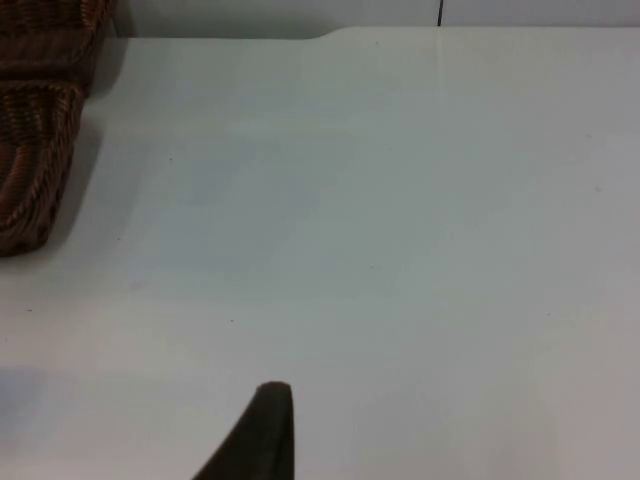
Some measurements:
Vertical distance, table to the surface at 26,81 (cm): 6.7
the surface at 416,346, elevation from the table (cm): 0.0
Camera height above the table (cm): 39.2
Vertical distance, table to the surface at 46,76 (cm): 5.4
